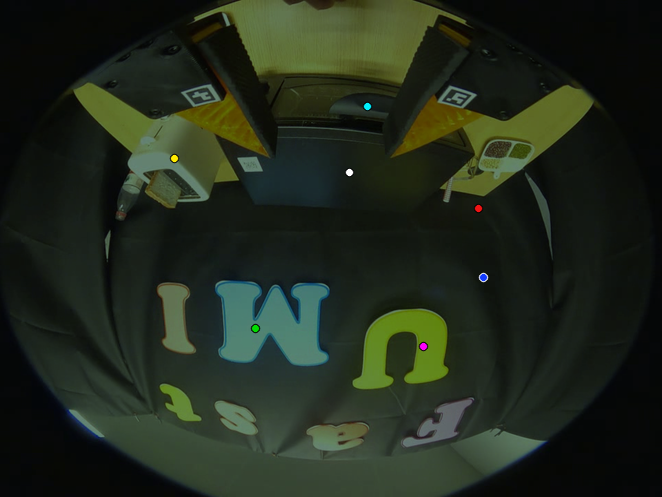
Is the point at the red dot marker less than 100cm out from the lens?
yes
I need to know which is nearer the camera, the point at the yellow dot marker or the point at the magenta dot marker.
the point at the yellow dot marker
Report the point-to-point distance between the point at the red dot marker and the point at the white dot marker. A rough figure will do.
~65cm
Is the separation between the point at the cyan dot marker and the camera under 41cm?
yes
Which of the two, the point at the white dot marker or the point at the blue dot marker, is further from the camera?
the point at the blue dot marker
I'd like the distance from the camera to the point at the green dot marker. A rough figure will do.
~60cm
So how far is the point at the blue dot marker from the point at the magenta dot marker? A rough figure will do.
~33cm
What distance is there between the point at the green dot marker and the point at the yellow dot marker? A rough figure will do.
~56cm
